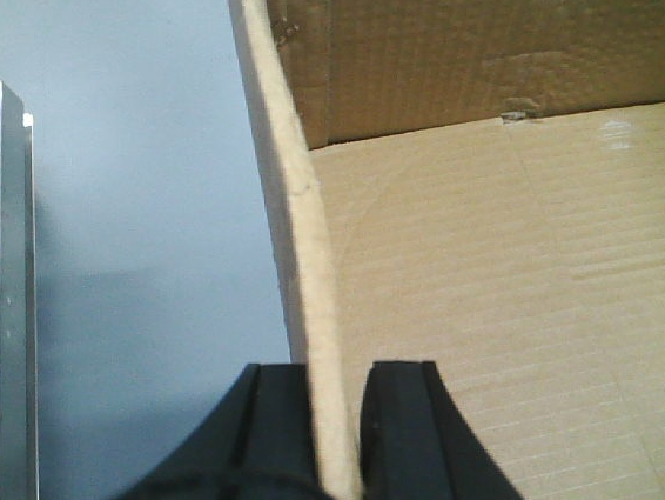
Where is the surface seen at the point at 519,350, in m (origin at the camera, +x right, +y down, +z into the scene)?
(0.093, 0.050, 0.291)

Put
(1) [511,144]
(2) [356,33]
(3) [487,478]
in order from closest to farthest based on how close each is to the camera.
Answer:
(3) [487,478], (2) [356,33], (1) [511,144]

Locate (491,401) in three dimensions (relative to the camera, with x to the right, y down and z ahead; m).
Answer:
(0.075, 0.071, 0.277)

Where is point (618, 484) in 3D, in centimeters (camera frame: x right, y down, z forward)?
(12.8, 10.4, 26.5)

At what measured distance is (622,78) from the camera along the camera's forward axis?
335 mm

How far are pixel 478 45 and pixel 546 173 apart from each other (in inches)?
3.61

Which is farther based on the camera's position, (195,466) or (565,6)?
(565,6)

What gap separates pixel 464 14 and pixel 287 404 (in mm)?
235

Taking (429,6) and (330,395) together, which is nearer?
(330,395)

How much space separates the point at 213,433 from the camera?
0.086 m

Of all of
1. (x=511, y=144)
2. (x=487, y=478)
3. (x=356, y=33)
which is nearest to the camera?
(x=487, y=478)

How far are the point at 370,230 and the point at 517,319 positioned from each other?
3.48 inches

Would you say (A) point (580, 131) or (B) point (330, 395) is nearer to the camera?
(B) point (330, 395)

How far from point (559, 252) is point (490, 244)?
3.7cm

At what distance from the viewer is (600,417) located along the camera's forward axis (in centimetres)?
28.1

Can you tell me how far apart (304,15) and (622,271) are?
21.1 cm

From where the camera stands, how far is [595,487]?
0.865 ft

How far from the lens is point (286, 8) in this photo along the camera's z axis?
24.0 cm

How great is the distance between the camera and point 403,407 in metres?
0.092

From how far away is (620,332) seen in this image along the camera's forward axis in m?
0.299

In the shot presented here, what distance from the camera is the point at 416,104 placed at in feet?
1.063

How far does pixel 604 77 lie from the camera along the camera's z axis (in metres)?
0.332

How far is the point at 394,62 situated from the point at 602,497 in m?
0.223
